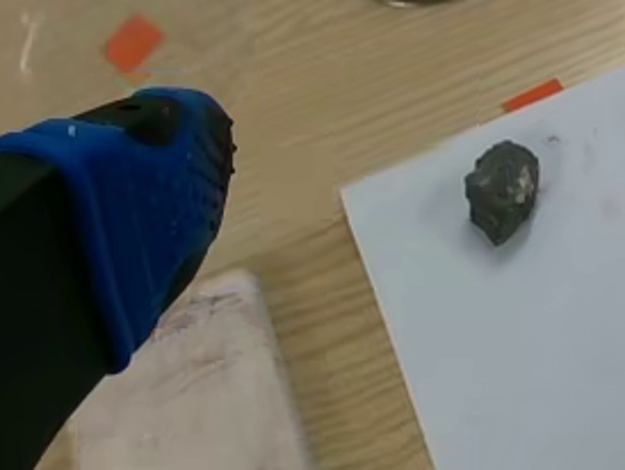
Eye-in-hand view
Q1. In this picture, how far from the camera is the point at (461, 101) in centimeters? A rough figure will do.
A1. 29 cm.

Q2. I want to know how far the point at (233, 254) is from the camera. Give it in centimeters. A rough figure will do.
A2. 30 cm.

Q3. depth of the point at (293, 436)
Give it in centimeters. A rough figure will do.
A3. 26 cm.

